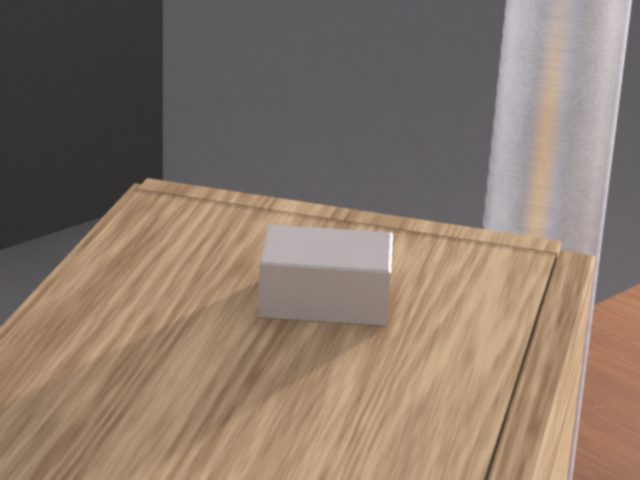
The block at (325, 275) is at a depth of 22.6 inches.
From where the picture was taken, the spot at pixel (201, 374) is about 21.6 inches away.
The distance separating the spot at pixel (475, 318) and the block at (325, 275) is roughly 2.3 inches.
